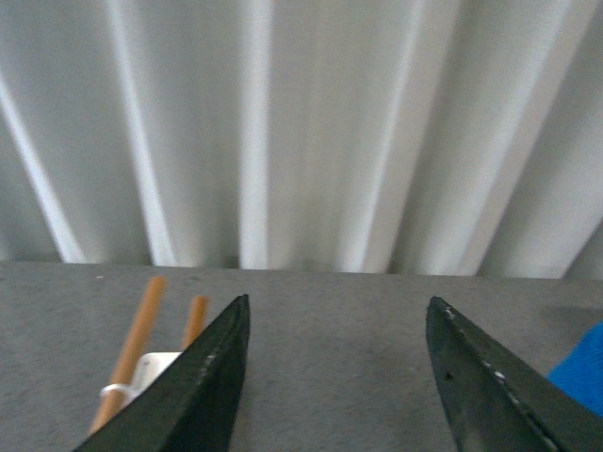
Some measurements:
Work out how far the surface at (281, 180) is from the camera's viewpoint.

51.7 cm

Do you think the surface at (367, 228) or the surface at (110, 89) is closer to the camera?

the surface at (110, 89)

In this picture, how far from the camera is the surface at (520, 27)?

41.3 cm

